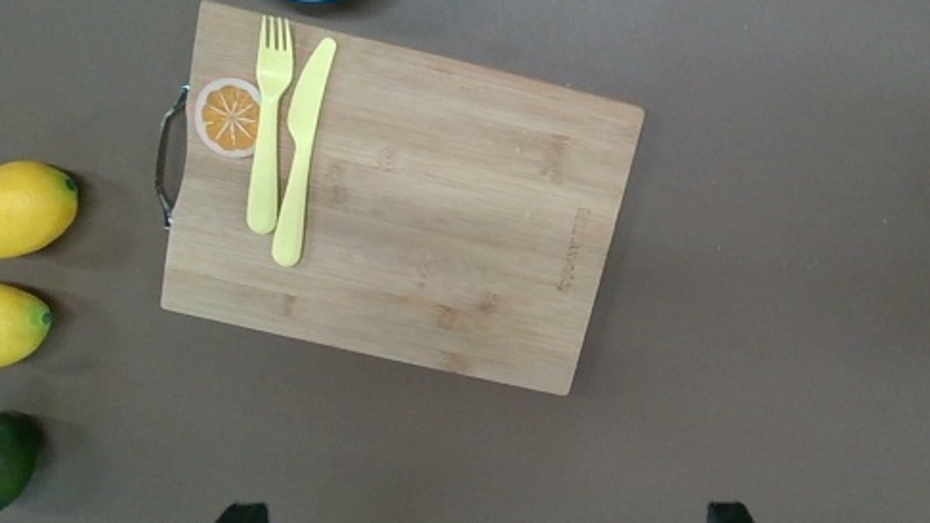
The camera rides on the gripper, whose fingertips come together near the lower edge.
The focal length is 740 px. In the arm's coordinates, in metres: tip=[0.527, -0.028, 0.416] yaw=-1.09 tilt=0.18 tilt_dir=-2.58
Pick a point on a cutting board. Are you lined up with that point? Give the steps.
Cutting board: at (434, 233)
Going straight down, the gripper lands at: (514, 177)
Offset right in the picture ~ -0.062 m
Offset up in the picture ~ -0.042 m
Picture right, in the arm's axes = (cos(yaw), sin(yaw)) = (cos(-1.09), sin(-1.09)) = (0.462, -0.887)
Picture up, in the arm's axes = (-sin(yaw), cos(yaw)) = (0.887, 0.462)
Move = offset right * picture right + offset up * picture up = -0.062 * (0.462, -0.887) + (-0.042) * (0.887, 0.462) = (-0.066, 0.036) m
Target = tip + move = (0.527, -0.028) + (-0.066, 0.036) = (0.461, 0.008) m
Distance to move = sqrt((-0.066)**2 + 0.036**2) = 0.075 m
Lined up (within 0.02 m)? 0.075 >= 0.02, so no
